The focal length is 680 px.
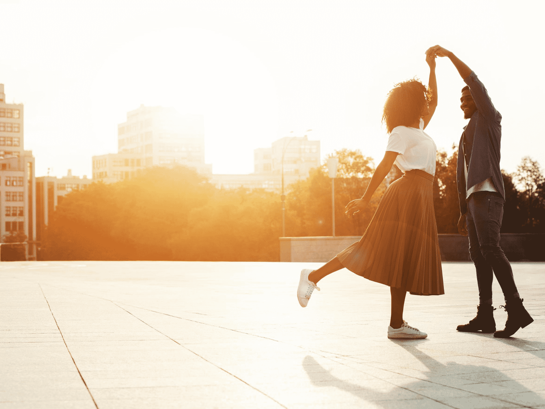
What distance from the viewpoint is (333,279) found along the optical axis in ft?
44.8

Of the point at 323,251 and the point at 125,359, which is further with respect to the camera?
the point at 323,251

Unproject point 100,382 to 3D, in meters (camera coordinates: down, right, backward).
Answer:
(0.84, -0.82, -3.21)

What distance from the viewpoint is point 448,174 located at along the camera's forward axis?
46469 millimetres

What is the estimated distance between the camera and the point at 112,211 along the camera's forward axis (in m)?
73.0

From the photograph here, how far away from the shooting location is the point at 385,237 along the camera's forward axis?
4594 mm

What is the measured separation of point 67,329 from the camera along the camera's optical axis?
5.23m

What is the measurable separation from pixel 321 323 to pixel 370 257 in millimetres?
1178

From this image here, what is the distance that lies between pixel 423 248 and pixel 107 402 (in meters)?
2.48

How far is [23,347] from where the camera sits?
429 centimetres

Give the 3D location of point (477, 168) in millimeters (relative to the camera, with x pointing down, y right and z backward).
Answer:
(-266, 1493, -4934)

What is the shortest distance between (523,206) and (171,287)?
1435 inches

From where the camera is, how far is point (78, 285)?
11438 millimetres

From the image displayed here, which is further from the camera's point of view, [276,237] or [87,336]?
[276,237]

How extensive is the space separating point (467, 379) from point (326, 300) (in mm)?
4794

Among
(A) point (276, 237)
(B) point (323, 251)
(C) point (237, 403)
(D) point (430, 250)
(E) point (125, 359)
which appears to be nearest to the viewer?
(C) point (237, 403)

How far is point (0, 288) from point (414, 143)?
8170mm

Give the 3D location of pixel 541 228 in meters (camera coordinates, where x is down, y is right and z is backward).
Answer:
(1.41, 16.02, -40.34)

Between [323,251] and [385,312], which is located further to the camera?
[323,251]

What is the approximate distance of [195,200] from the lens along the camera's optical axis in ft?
220

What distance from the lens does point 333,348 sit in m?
4.21

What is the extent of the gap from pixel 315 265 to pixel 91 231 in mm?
58089

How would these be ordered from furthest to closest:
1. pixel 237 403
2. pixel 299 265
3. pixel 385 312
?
pixel 299 265 → pixel 385 312 → pixel 237 403
